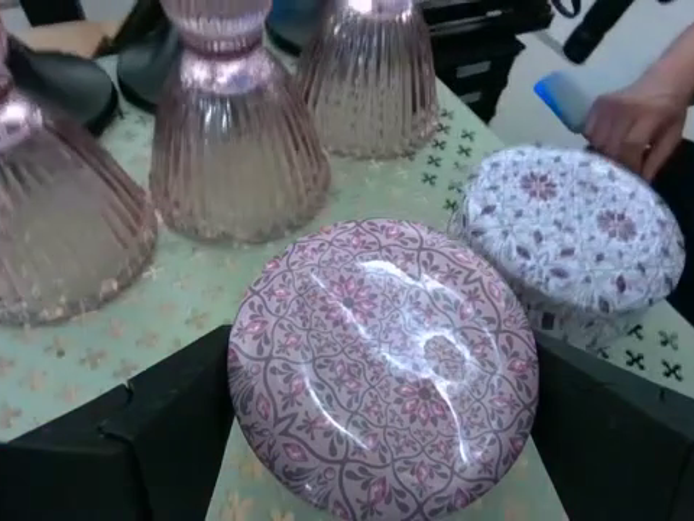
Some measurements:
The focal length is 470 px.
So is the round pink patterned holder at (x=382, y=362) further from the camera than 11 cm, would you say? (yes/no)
no
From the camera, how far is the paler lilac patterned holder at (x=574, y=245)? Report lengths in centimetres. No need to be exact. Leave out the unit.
12
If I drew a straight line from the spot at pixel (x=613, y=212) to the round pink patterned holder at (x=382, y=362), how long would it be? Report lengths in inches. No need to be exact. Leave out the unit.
3
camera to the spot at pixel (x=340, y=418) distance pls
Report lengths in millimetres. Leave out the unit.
81
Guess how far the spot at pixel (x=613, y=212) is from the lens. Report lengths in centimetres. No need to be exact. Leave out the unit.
13
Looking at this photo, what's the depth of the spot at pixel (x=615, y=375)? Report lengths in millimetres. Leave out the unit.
79
